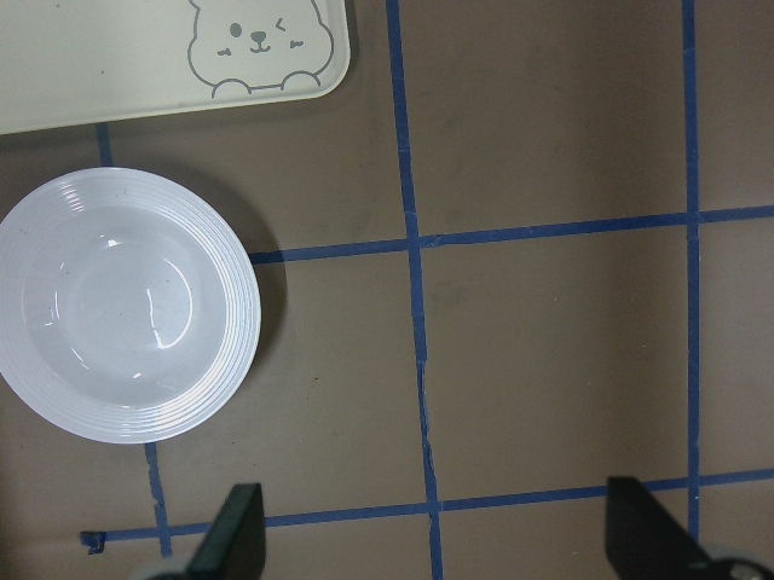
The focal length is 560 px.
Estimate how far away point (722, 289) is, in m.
0.485
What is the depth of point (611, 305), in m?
0.486
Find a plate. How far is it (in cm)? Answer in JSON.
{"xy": [130, 301], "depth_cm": 47.0}
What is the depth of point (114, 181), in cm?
43.3
